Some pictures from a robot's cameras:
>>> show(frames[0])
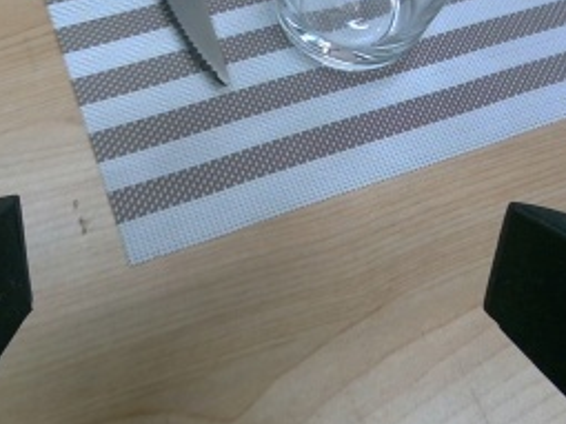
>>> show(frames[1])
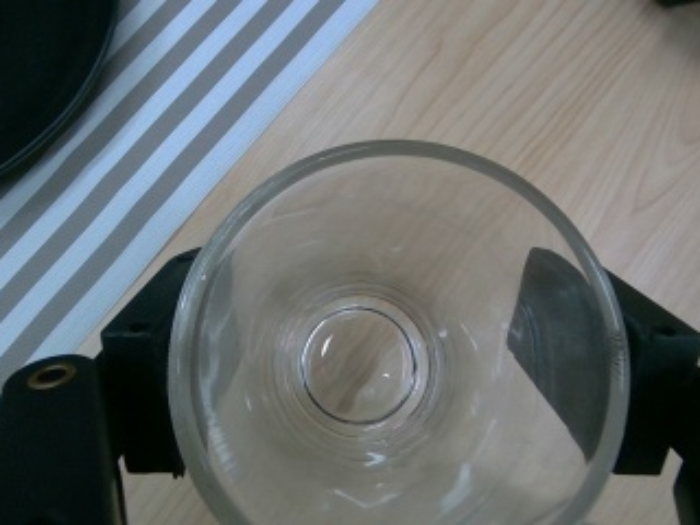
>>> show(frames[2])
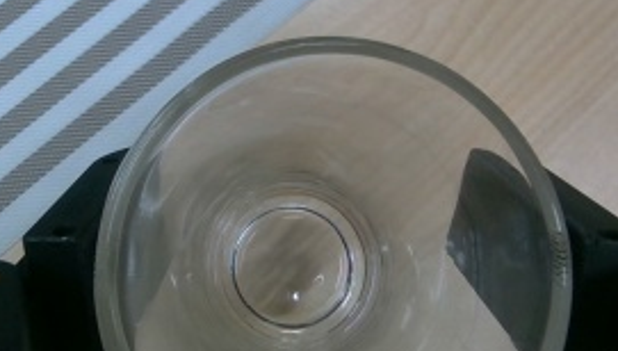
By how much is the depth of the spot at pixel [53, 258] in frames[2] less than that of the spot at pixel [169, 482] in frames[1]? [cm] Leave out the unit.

13.3

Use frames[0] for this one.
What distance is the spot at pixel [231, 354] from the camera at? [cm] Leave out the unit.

14.8

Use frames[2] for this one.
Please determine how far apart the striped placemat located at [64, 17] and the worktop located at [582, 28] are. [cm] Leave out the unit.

23.1

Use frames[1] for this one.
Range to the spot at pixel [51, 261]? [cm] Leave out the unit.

22.2

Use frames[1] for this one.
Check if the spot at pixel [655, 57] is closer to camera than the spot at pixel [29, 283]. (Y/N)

N.

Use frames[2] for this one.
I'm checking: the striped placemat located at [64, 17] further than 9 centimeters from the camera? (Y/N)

Y.

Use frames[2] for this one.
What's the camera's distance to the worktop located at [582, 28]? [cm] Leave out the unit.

22.7

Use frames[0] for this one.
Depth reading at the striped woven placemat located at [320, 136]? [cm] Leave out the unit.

17.5

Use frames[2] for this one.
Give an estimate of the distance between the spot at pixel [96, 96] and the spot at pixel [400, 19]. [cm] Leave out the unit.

13.8

